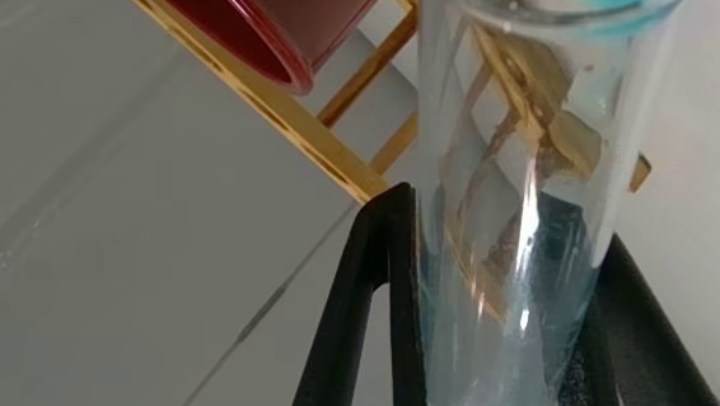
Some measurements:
Can you tell me which is farther away, pixel [138, 65] or pixel [277, 5]?
Answer:
pixel [138, 65]
Find the depth of pixel [271, 166]. Measure in centimeters. Roughly is fine.
Answer:
52 centimeters
What's the range from the camera to pixel [104, 311] in centimeters? Roughly is fine.
Answer:
50 centimeters
If you measured straight from pixel [277, 5] to pixel [104, 311] with a ruler, what would you get in centimeters? Roughly is fine.
Answer:
42 centimeters
Camera-to-pixel [74, 153] range in centimeters? Roughly is fine.
Answer:
48 centimeters
Where along the depth axis is pixel [183, 256], counting from the camera in centimeters? Roughly is fine.
Answer:
51 centimeters
